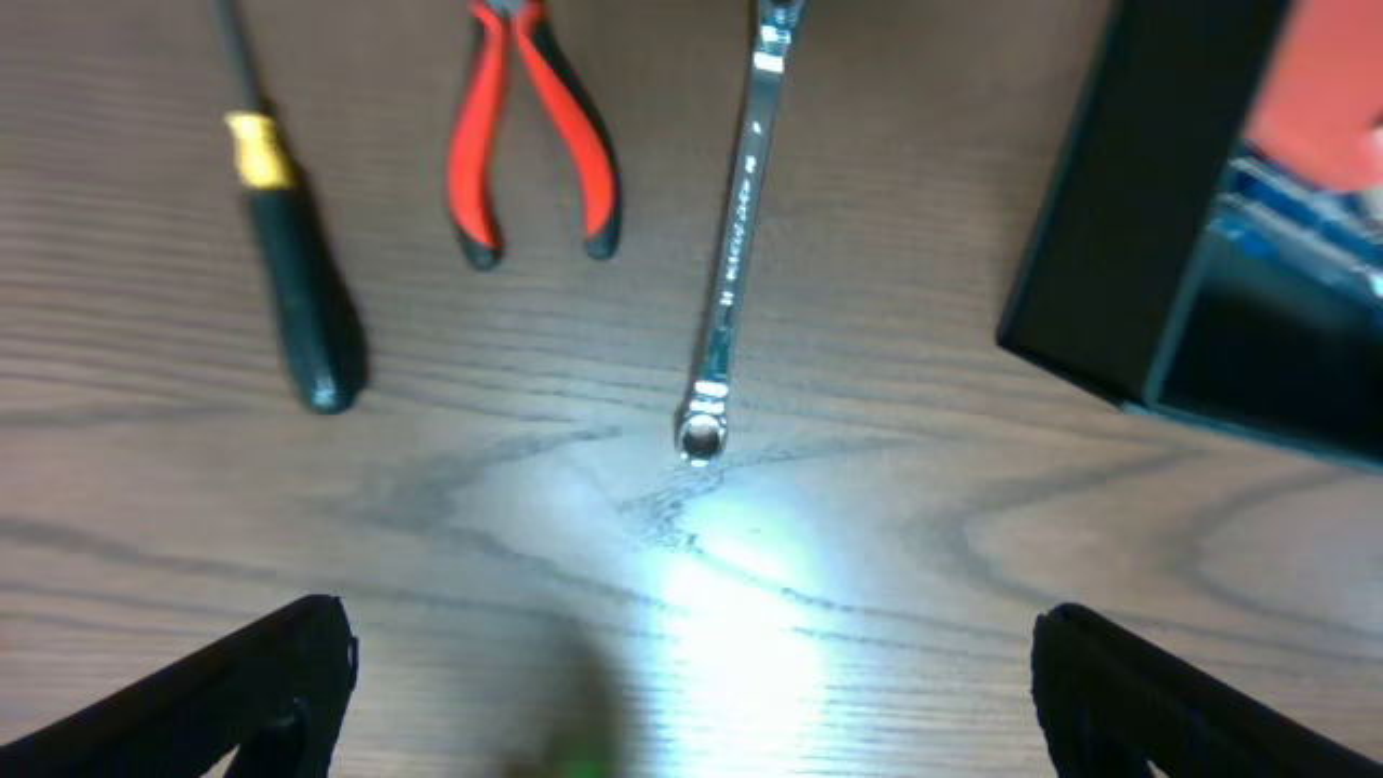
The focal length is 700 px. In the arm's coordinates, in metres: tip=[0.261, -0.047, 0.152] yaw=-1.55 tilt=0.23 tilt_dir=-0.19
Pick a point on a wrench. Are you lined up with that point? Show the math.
Wrench: at (703, 424)
Spot straight below the gripper: (672, 381)
Offset right in the image ≈ 0.011 m
Offset up in the image ≈ -0.015 m
Image right, in the arm's axes = (cos(yaw), sin(yaw)) = (cos(-1.55), sin(-1.55)) = (0.021, -1.000)
Image up, in the arm's axes = (-sin(yaw), cos(yaw)) = (1.000, 0.021)
Move = offset right * image right + offset up * image up = 0.011 * (0.021, -1.000) + (-0.015) * (1.000, 0.021) = (-0.015, -0.011) m
New position = tip + move = (0.261, -0.047) + (-0.015, -0.011) = (0.246, -0.058) m
Length of the move = sqrt((-0.015)^2 + (-0.011)^2) = 0.019 m
Lined up (within 0.02 m)? 0.019 < 0.02, so yes
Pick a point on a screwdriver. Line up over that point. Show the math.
Screwdriver: at (318, 323)
Spot straight below the gripper: (672, 381)
Offset right in the image ≈ -0.117 m
Offset up in the image ≈ 0.023 m
Image right, in the arm's axes = (cos(yaw), sin(yaw)) = (cos(-1.55), sin(-1.55)) = (0.021, -1.000)
Image up, in the arm's axes = (-sin(yaw), cos(yaw)) = (1.000, 0.021)
Move = offset right * image right + offset up * image up = -0.117 * (0.021, -1.000) + 0.023 * (1.000, 0.021) = (0.021, 0.117) m
New position = tip + move = (0.261, -0.047) + (0.021, 0.117) = (0.282, 0.070) m
Length of the move = sqrt(0.021^2 + 0.117^2) = 0.119 m
Lined up before the move (within 0.02 m)? 0.119 >= 0.02, so no
